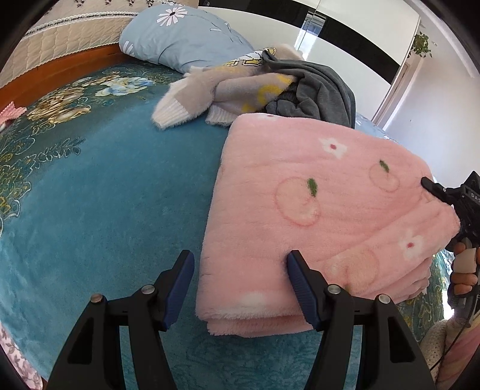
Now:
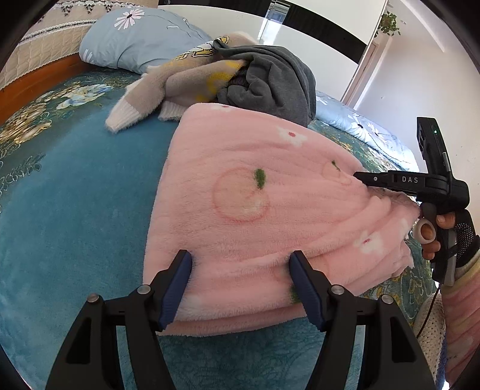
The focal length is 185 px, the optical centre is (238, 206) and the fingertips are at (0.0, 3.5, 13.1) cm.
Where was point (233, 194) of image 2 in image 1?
[292, 199]
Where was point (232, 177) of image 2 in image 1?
[289, 185]
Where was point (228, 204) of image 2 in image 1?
[288, 208]
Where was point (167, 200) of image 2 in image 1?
[226, 203]
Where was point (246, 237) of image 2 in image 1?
[303, 241]
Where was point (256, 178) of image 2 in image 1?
[310, 187]
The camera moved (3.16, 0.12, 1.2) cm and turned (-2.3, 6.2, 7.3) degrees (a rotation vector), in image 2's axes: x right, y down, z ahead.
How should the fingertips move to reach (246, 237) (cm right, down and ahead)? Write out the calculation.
Same point in image 1: (303, 241)
Lens distortion: too large to triangulate
Depth ≈ 12.0 cm
Right of the camera = (x - centre x) × depth / focal length = (246 - 238) × 12.0 / 185 = 0.5 cm
Down from the camera = (y - centre y) × depth / focal length = (237 - 206) × 12.0 / 185 = 2.0 cm
Offset = (right, down, depth) - fingertips = (0.5, 2.0, 12.0) - (0.0, 3.5, 13.1) = (0.5, -1.5, -1.1) cm
Between the fingers? maybe
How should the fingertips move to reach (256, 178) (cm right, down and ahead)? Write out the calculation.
Same point in image 1: (310, 187)
Lens distortion: too large to triangulate
Depth ≈ 14.3 cm
Right of the camera = (x - centre x) × depth / focal length = (256 - 238) × 14.3 / 185 = 1.4 cm
Down from the camera = (y - centre y) × depth / focal length = (178 - 206) × 14.3 / 185 = -2.2 cm
Offset = (right, down, depth) - fingertips = (1.4, -2.2, 14.3) - (0.0, 3.5, 13.1) = (1.4, -5.7, 1.2) cm
Between the fingers? no
